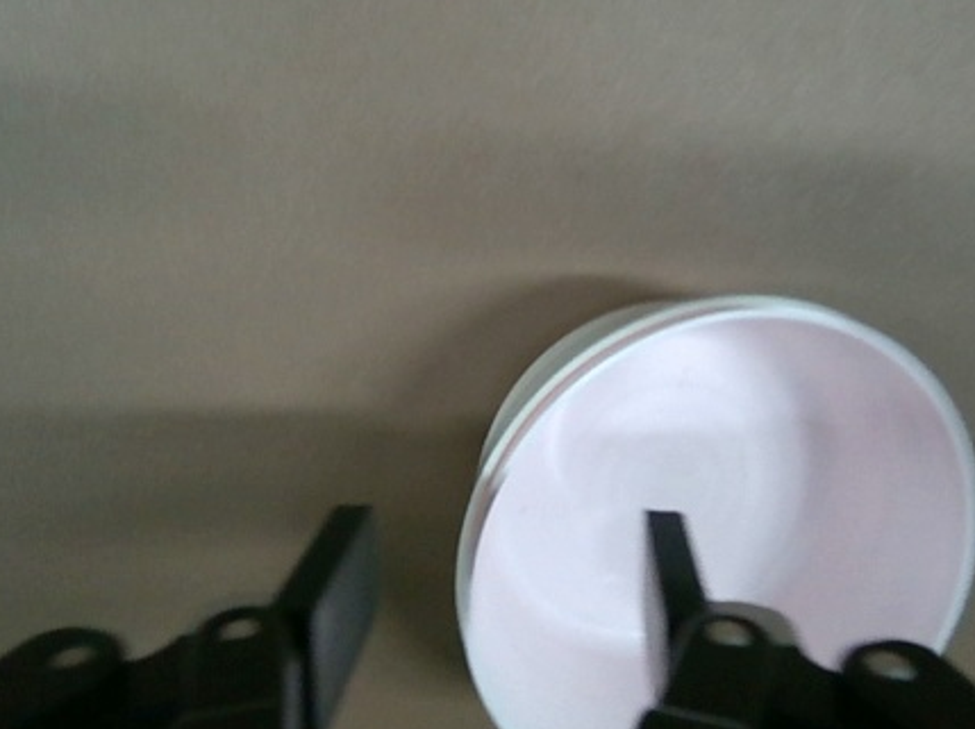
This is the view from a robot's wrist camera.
[INFO] lateral and vertical gripper move to the white bowl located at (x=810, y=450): 0.074 m right, 0.007 m up
[INFO] fingertip advance needed to reach the white bowl: 0.063 m
